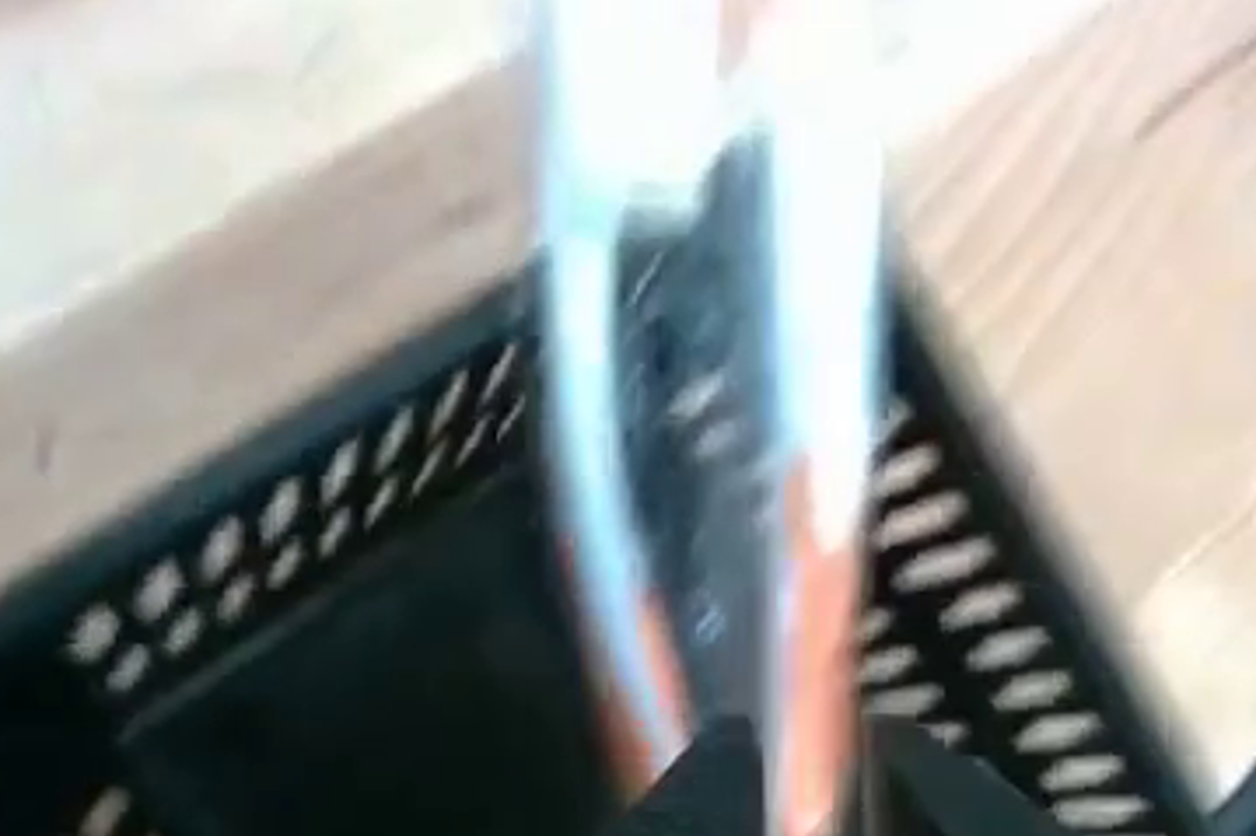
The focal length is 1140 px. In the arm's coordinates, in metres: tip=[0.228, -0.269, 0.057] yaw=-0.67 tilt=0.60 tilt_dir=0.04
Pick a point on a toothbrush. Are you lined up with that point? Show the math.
Toothbrush: at (694, 442)
Going straight down, the gripper lands at: (576, 698)
Gap right in the image ≈ -0.007 m (as if seen from straight overhead; perspective puts the point's pixel right of the landing spot)
Gap up in the image ≈ 0.031 m
Image right, in the arm's axes = (cos(yaw), sin(yaw)) = (cos(-0.67), sin(-0.67)) = (0.784, -0.621)
Image up, in the arm's axes = (-sin(yaw), cos(yaw)) = (0.621, 0.784)
Move = gap right × image right + gap up × image up = -0.007 × (0.784, -0.621) + 0.031 × (0.621, 0.784) = (0.014, 0.029) m
Target = tip + move = (0.228, -0.269) + (0.014, 0.029) = (0.242, -0.240) m
Length of the move = √(0.014² + 0.029²) = 0.032 m
Lined up (within 0.02 m)? 0.032 ≥ 0.02, so no
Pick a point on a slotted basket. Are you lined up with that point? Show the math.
Slotted basket: at (383, 687)
Going straight down, the gripper lands at: (576, 698)
Gap right in the image ≈ -0.028 m
Gap up in the image ≈ 0.003 m
Image right, in the arm's axes = (cos(yaw), sin(yaw)) = (cos(-0.67), sin(-0.67)) = (0.784, -0.621)
Image up, in the arm's axes = (-sin(yaw), cos(yaw)) = (0.621, 0.784)
Move = gap right × image right + gap up × image up = -0.028 × (0.784, -0.621) + 0.003 × (0.621, 0.784) = (-0.020, 0.020) m
Target = tip + move = (0.228, -0.269) + (-0.020, 0.020) = (0.208, -0.249) m
Length of the move = √((-0.020)² + 0.020²) = 0.028 m
Lined up (within 0.02 m)? 0.028 ≥ 0.02, so no
